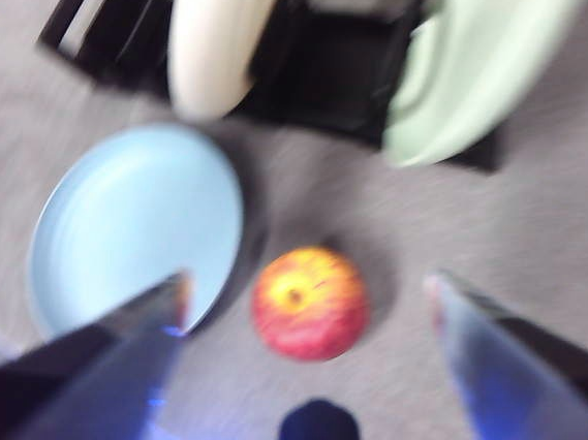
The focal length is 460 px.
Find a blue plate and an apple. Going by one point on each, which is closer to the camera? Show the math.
Blue plate: at (133, 217), depth ~ 41.0 cm
Apple: at (309, 302), depth ~ 27.7 cm
Comparison: 27.7 < 41.0
Answer: apple
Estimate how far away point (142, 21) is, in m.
0.387
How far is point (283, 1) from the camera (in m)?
0.358
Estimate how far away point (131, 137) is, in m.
0.420
